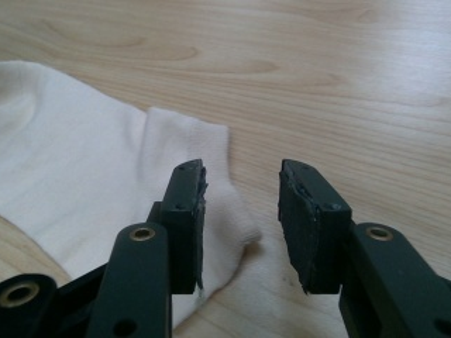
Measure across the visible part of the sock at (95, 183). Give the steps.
True size ≈ 8.7 cm
Endpoints: (58, 264), (132, 107)
Size in the image = √((132 - 58)² + (264 - 107)²) = 174 px
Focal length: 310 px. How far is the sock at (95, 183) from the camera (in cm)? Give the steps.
Distance = focal length · true size / size in the image = 310 · 8.7 / 174 = 15.5 cm
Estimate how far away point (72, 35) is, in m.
0.217
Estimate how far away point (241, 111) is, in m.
0.157
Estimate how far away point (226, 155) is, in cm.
13.9
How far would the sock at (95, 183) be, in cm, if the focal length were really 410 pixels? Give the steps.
Distance = focal length · true size / size in the image = 410 · 8.7 / 174 = 20.5 cm
